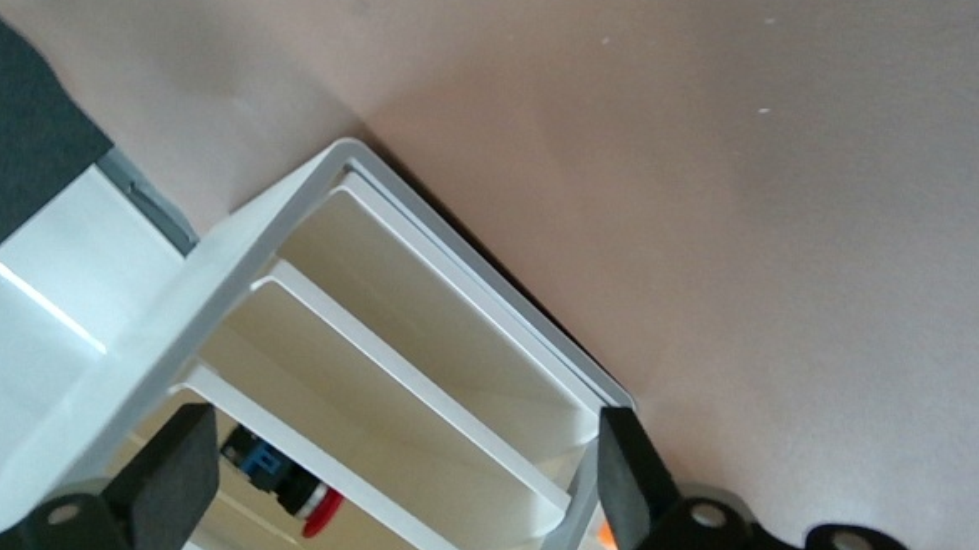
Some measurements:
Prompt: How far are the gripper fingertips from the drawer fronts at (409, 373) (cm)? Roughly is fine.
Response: 21 cm.

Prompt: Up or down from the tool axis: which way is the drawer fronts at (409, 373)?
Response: Down.

